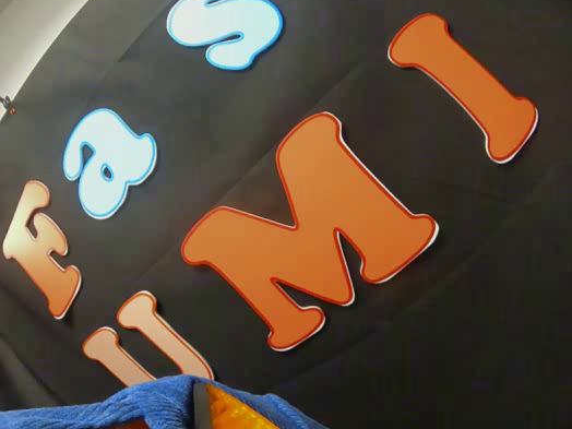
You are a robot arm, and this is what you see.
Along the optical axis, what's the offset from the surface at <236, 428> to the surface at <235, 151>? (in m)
0.544 m
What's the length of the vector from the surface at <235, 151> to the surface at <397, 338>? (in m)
0.512 m
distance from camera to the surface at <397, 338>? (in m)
0.621 m
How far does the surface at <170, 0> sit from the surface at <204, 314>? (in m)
0.823 m
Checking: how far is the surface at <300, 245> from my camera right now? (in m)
0.628 m
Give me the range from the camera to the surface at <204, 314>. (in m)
0.668 m
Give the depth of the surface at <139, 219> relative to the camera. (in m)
0.682 m
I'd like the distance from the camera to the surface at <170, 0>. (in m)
0.656 m
